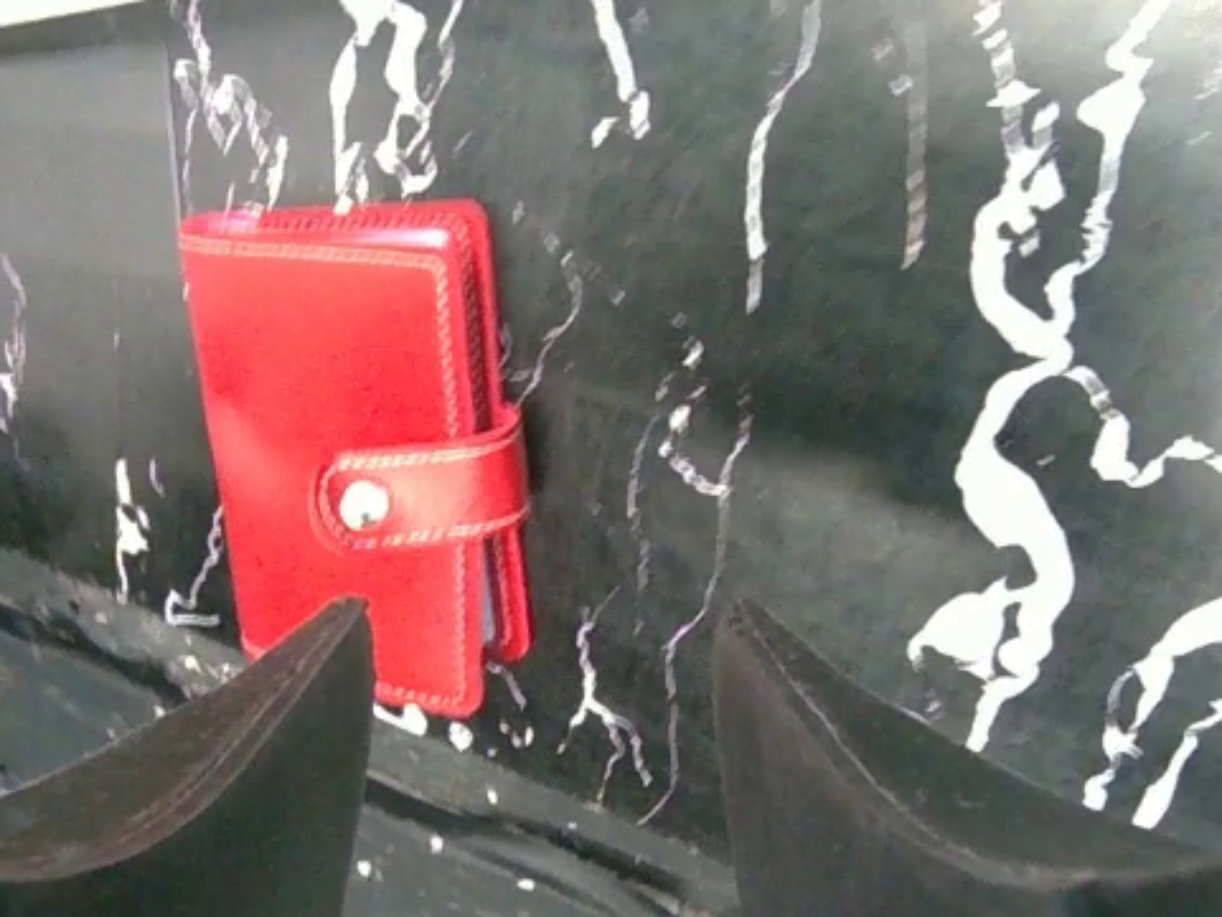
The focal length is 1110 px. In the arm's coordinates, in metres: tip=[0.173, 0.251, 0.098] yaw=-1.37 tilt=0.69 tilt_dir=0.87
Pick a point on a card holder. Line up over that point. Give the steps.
Card holder: at (341, 301)
Where the gripper would land: (734, 441)
Offset right in the picture ≈ -0.079 m
Offset up in the picture ≈ 0.025 m
Picture right, in the arm's axes = (cos(yaw), sin(yaw)) = (cos(-1.37), sin(-1.37)) = (0.199, -0.980)
Picture up, in the arm's axes = (-sin(yaw), cos(yaw)) = (0.980, 0.199)
Move = offset right · picture right + offset up · picture up = -0.079 · (0.199, -0.980) + 0.025 · (0.980, 0.199) = (0.009, 0.082) m
Goal = tip + move = (0.173, 0.251) + (0.009, 0.082) = (0.182, 0.333) m
Length of the move = √(0.009² + 0.082²) = 0.082 m
Already lined up (within 0.02 m)? 0.082 ≥ 0.02, so no
